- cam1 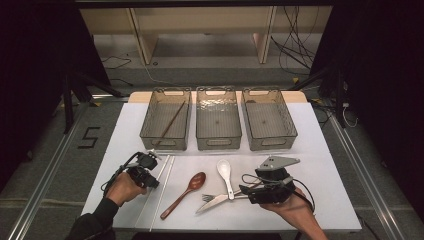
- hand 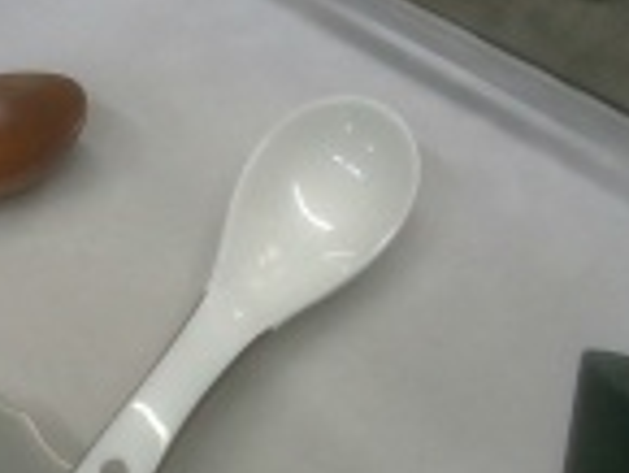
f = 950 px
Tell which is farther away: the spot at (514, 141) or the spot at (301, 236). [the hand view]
The spot at (514, 141)
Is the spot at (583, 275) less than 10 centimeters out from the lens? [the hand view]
No
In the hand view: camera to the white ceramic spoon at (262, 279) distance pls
22.3 centimeters
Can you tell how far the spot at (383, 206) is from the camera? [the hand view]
23.6 centimeters
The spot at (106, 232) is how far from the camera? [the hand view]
24.6 centimeters
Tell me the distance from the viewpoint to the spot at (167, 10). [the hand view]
29.3 centimeters
